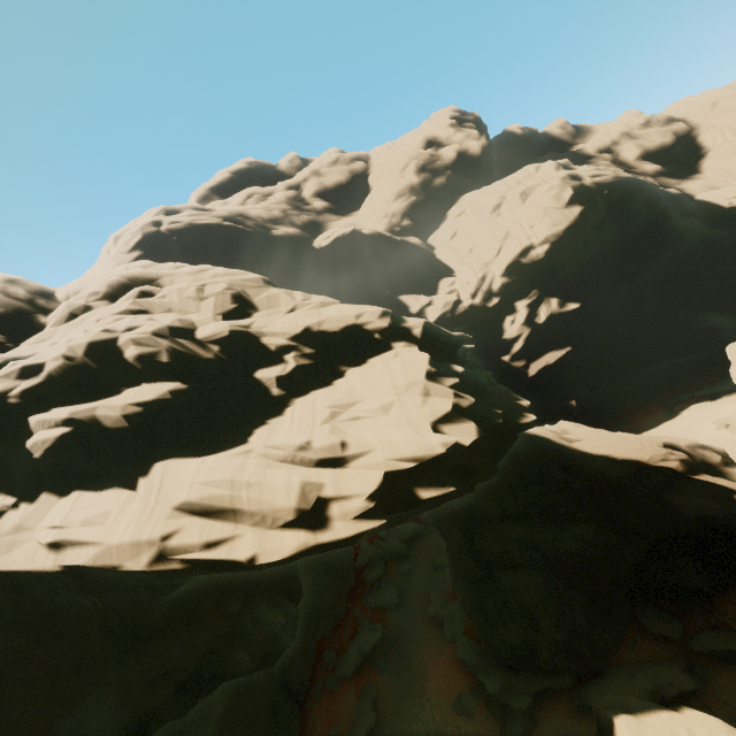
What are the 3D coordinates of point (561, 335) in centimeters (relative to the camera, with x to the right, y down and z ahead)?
(2807, -475, 5331)

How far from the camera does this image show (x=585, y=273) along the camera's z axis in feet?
173

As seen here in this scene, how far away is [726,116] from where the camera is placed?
2830 inches

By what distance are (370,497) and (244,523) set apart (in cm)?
352

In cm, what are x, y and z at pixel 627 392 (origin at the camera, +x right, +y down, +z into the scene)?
(3682, 351, 5225)

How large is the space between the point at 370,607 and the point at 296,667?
10630 millimetres

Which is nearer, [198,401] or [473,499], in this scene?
[198,401]

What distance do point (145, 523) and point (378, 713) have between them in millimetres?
17570

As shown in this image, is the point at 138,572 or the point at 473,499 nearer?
the point at 138,572

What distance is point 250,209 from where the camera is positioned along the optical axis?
246 feet

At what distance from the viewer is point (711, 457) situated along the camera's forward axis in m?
24.0

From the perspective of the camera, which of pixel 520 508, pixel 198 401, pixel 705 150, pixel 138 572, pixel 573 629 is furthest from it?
pixel 705 150

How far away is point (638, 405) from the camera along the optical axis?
171 feet

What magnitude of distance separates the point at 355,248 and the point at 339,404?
56438mm

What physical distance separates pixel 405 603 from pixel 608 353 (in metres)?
44.6

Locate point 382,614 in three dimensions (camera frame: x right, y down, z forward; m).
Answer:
(1.07, 18.33, 27.34)

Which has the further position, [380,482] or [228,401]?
[228,401]

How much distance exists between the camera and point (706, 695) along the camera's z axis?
14742 mm

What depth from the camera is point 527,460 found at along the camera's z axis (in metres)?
22.3

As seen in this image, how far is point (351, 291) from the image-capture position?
2491 inches

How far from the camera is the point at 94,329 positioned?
52.5 ft

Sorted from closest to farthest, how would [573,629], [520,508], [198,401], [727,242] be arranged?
[198,401] → [573,629] → [520,508] → [727,242]

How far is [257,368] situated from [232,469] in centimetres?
550
